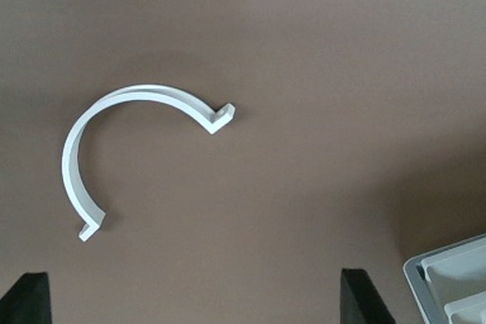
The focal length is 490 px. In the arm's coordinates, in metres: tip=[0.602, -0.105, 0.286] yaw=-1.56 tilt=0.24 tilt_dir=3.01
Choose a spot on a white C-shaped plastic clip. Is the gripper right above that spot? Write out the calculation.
White C-shaped plastic clip: pixel (213, 120)
Spot straight below the gripper: (228, 59)
Error right in the picture ≈ -0.014 m
Error up in the picture ≈ -0.052 m
Picture right, in the arm's axes = (cos(yaw), sin(yaw)) = (cos(-1.56), sin(-1.56)) = (0.011, -1.000)
Picture up, in the arm's axes = (-sin(yaw), cos(yaw)) = (1.000, 0.011)
Move = error right × picture right + error up × picture up = -0.014 × (0.011, -1.000) + (-0.052) × (1.000, 0.011) = (-0.052, 0.013) m
New position = tip + move = (0.602, -0.105) + (-0.052, 0.013) = (0.550, -0.092) m
Distance to move = √((-0.052)² + 0.013²) = 0.054 m
Lined up (within 0.02 m)? 0.054 ≥ 0.02, so no
